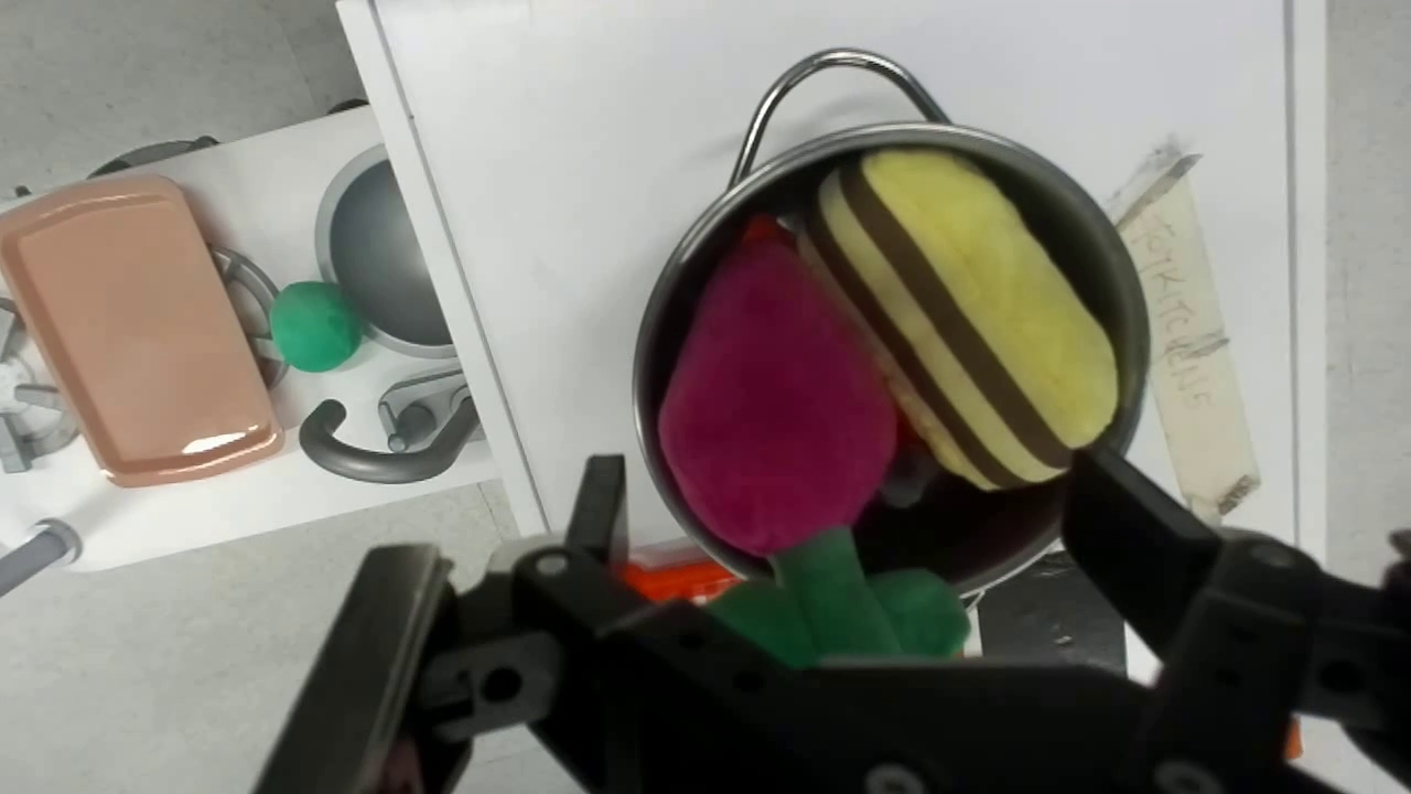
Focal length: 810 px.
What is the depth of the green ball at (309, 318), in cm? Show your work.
True size ≈ 6.6 cm
Edge pixels: (289, 285), (338, 365)
Size in the image = √((338 - 289)² + (365 - 285)²) = 94 px
Distance from the camera = focal length × true size / size in the image = 810 × 6.6 / 94 = 56.9 cm
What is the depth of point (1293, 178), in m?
0.23
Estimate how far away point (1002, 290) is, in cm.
17.2
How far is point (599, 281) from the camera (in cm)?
24.0
